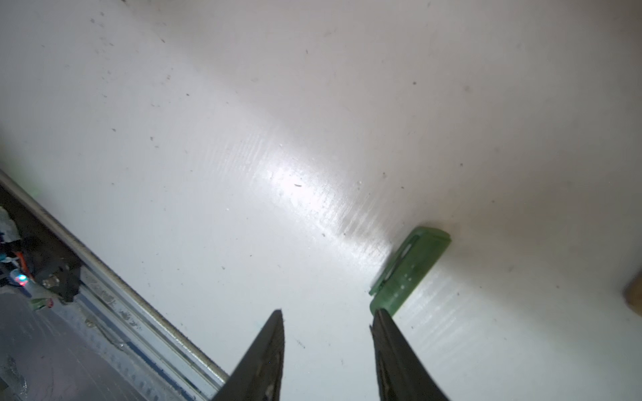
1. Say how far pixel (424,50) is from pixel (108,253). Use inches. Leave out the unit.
11.7
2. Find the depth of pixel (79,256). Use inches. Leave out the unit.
8.9
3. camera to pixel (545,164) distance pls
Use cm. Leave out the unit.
9.1
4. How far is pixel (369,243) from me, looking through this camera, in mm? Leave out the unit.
125
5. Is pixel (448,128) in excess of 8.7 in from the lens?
no
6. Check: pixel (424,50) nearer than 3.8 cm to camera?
no
